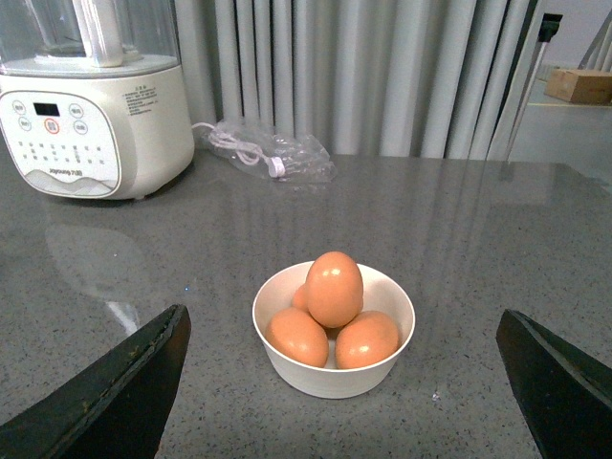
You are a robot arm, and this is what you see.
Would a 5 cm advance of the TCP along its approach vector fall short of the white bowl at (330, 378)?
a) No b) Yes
b

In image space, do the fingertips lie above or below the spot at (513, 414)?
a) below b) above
b

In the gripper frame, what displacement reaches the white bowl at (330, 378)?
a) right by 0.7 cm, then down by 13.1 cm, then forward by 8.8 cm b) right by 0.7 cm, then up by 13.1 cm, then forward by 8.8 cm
a

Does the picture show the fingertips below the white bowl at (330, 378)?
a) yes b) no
b

